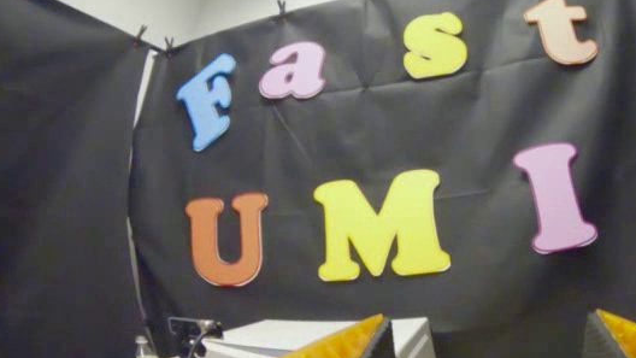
Quick one: point [246, 62] or point [486, 68], which is farther out from the camera?
Point [246, 62]
What's the depth to point [153, 80]? (in inches)
54.8 in
How far back from the lens is point [417, 335]? (in inches)
26.6 in
